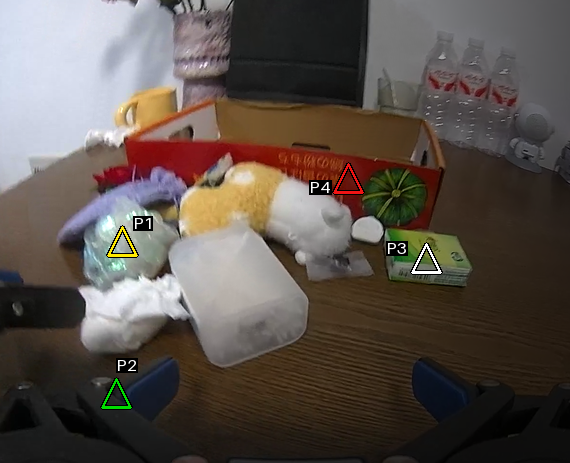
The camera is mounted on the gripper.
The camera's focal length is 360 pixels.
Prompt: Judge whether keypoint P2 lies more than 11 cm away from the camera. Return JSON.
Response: {"result": false}

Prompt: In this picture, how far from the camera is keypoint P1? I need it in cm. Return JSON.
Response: {"result_cm": 23.9}

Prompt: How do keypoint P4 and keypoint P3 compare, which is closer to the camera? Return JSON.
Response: {"result": "keypoint P3"}

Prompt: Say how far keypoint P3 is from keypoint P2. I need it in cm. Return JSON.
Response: {"result_cm": 23.9}

